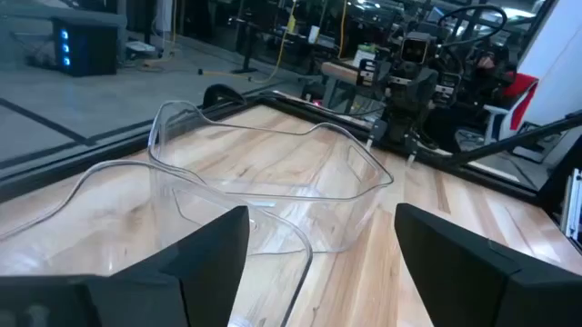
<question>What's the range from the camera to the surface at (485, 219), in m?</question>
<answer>0.55 m</answer>
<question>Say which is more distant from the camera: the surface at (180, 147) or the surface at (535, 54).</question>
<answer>the surface at (535, 54)</answer>
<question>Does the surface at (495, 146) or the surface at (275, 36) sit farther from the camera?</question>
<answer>the surface at (275, 36)</answer>
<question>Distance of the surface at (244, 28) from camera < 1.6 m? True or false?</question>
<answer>false</answer>
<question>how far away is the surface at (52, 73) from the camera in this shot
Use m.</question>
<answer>2.73 m</answer>
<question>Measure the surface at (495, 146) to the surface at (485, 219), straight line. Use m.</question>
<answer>0.23 m</answer>
